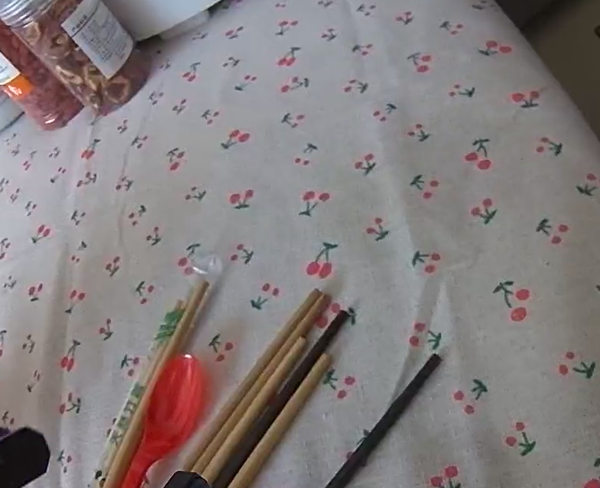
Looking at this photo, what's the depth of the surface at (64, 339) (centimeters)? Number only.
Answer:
29.8
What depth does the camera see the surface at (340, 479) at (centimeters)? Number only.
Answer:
19.4
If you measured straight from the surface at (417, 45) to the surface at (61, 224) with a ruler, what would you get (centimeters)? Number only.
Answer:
24.7
